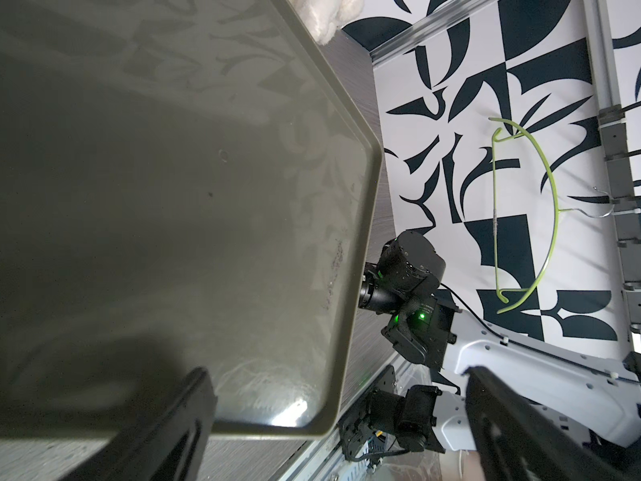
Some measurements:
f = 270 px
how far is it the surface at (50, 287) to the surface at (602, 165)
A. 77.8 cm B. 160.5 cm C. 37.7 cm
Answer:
A.
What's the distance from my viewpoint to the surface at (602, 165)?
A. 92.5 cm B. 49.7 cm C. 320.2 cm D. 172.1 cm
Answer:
B.
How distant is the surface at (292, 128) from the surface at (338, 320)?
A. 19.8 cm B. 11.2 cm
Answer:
B.
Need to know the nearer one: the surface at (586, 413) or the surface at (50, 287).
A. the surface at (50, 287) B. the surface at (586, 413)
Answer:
A.
